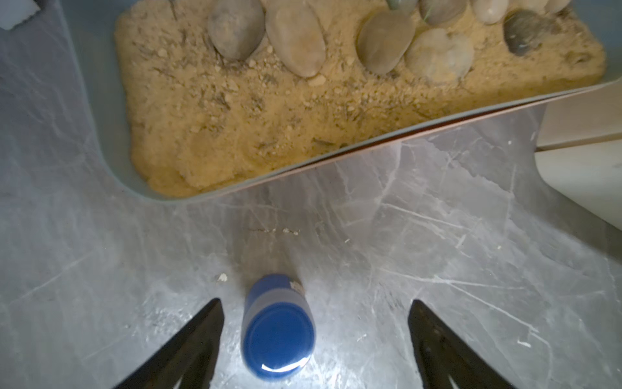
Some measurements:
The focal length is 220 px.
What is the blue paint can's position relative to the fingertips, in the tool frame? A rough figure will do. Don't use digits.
Left by sixteen millimetres, down by nine millimetres and back by five millimetres
